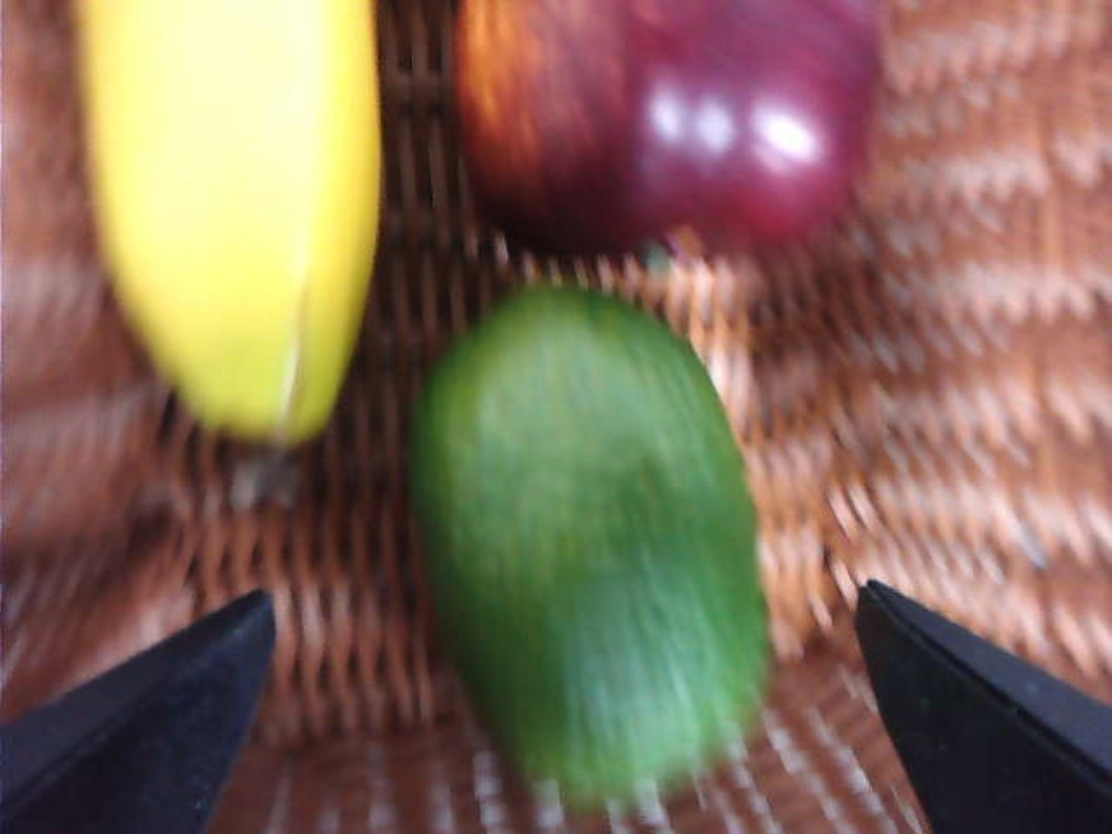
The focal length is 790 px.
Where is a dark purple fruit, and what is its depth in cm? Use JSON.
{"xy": [695, 112], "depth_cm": 10.1}
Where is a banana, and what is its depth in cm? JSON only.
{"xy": [237, 193], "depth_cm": 10.4}
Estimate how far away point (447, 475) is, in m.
0.113
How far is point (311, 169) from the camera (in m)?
0.107
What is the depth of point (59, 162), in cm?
11.7
